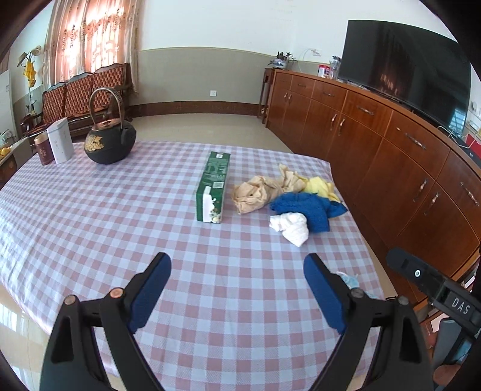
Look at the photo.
If this photo were flipped left to right, would the kettle appear to the right or left of the white wad?

right

When pixel columns are numbered from the right, which object has the smaller column index, the kettle or the white wad?

the white wad

Scanning the photo from top to bottom, do you reach the kettle after the white wad?

no

